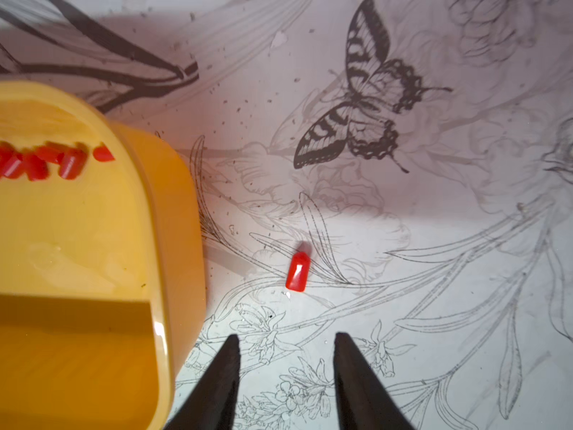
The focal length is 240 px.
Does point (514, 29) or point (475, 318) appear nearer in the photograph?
point (514, 29)

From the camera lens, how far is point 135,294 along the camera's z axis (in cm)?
17.7

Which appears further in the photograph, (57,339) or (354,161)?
(57,339)

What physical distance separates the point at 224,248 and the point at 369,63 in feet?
0.448

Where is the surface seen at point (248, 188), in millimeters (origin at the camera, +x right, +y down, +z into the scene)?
(-24, -16, 154)

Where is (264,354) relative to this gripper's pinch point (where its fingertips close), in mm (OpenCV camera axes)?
(-17, 45, 79)

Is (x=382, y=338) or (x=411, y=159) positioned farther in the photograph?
(x=382, y=338)

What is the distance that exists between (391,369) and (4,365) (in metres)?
0.268

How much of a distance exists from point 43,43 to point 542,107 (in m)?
0.299

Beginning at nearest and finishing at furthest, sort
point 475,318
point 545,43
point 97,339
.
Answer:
point 545,43 < point 475,318 < point 97,339

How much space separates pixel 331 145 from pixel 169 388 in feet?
0.456

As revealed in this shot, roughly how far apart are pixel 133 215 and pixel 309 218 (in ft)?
0.392

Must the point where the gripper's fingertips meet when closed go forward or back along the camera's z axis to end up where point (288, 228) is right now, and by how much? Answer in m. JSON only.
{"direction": "forward", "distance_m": 0.060}

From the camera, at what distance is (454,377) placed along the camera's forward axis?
161mm

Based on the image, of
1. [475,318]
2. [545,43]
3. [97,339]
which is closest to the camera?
[545,43]

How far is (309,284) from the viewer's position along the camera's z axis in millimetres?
161

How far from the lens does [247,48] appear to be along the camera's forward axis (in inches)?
5.49

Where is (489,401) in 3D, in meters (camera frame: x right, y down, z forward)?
(0.135, 0.115, 0.161)

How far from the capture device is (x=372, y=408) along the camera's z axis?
6.2cm

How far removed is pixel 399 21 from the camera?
0.128 metres

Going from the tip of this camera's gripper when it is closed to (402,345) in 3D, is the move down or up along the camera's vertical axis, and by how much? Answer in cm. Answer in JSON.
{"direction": "down", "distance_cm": 3.2}

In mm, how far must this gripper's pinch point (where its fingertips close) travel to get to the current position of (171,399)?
61

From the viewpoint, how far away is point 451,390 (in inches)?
6.40

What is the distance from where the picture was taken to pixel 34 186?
170 millimetres

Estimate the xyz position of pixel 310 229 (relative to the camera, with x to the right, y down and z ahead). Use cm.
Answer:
(1.5, 0.9, 15.4)

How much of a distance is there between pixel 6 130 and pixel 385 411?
0.811ft

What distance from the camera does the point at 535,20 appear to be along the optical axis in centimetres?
12.0
